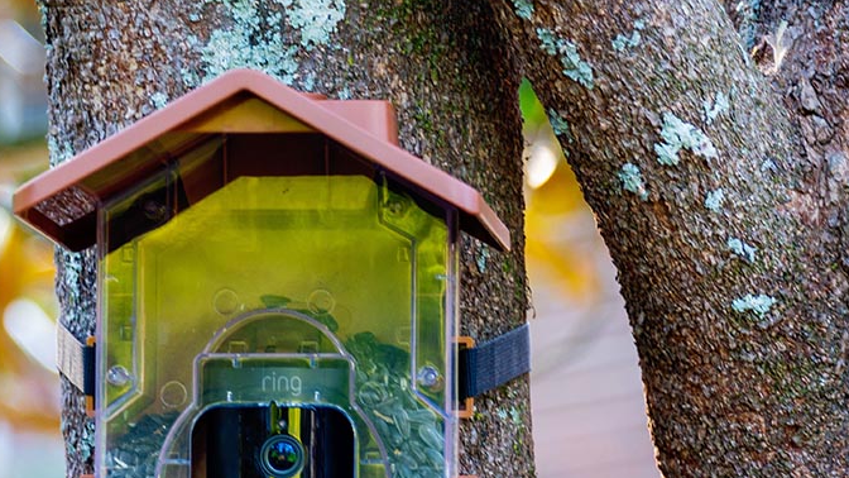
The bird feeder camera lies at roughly 99.9 centimetres from the camera.
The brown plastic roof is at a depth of 93.1 centimetres.
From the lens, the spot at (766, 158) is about 99.3 centimetres away.
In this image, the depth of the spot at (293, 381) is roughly 99.9 centimetres.
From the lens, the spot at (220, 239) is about 100.7 centimetres away.
